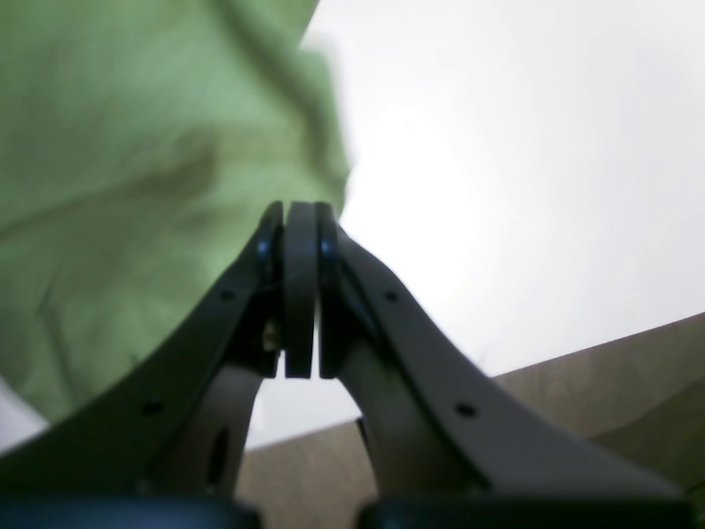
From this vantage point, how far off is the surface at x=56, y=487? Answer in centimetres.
4.0 centimetres.
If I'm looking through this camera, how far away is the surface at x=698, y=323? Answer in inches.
49.0 inches.
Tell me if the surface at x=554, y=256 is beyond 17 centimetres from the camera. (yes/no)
Yes.
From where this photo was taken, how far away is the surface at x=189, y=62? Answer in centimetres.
18.0 centimetres.
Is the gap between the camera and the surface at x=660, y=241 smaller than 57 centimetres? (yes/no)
Yes.
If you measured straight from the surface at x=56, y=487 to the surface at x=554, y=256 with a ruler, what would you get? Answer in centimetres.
24.1 centimetres.
